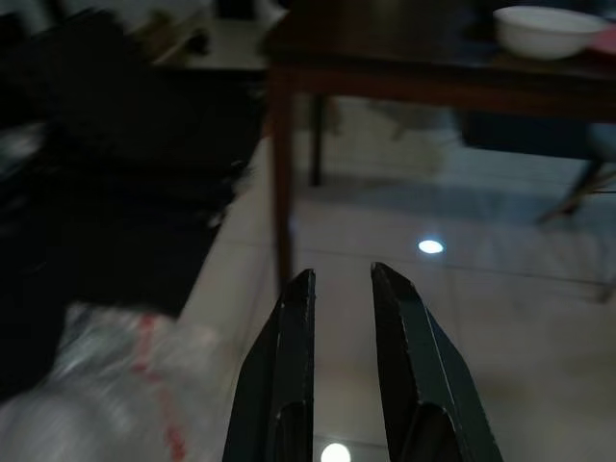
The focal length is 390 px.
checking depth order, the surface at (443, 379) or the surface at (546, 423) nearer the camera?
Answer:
The surface at (443, 379), by the look of it.
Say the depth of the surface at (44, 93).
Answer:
I'd say 47.0 inches.
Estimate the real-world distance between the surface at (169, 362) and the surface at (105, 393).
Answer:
My estimate is 10.5 inches.
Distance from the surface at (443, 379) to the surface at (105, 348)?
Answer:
Around 36.4 inches.
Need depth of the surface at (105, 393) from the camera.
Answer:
Roughly 22.9 inches.
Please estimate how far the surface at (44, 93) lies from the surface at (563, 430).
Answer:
~64.1 inches
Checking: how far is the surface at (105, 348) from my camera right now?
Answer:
Roughly 32.8 inches.
